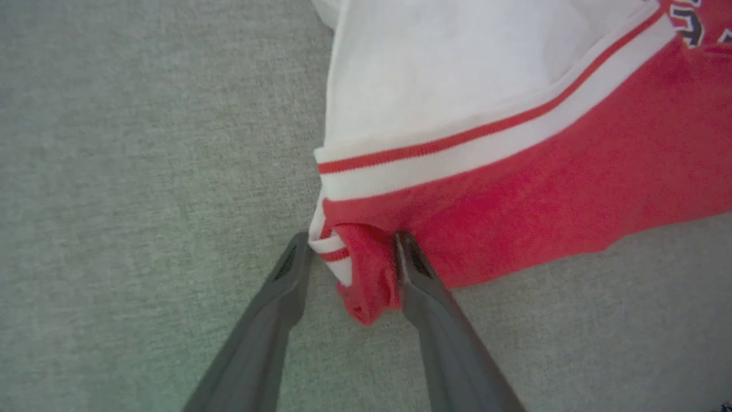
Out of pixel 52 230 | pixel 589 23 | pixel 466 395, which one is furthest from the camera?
pixel 589 23

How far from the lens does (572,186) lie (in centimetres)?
11.3

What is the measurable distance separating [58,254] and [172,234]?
3.9 cm

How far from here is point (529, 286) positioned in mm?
110

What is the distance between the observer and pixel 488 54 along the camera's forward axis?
0.100m

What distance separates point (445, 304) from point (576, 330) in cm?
8.5

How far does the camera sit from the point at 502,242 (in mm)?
107

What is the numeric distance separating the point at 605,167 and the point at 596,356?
8.0 centimetres

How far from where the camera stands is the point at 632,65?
0.113m

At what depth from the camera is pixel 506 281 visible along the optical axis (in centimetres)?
10.9

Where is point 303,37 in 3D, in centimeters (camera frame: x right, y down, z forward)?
(-2.2, -6.0, 10.5)

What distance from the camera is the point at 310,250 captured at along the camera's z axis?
0.093m

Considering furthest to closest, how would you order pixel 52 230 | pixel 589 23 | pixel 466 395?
pixel 589 23 > pixel 52 230 > pixel 466 395

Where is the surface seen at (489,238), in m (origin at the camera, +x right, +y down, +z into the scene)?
(0.047, 0.015, 0.106)

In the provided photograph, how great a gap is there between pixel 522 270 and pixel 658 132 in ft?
0.298

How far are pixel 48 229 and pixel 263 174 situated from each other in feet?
0.239

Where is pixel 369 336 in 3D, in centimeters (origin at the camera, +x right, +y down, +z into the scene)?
(0.2, 4.9, 9.9)

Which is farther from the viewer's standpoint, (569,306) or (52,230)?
(569,306)

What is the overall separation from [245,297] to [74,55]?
10.6 centimetres

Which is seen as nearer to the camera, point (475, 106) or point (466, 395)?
point (466, 395)

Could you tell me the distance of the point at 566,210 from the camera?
11.2 centimetres

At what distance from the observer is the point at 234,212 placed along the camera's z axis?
94 millimetres
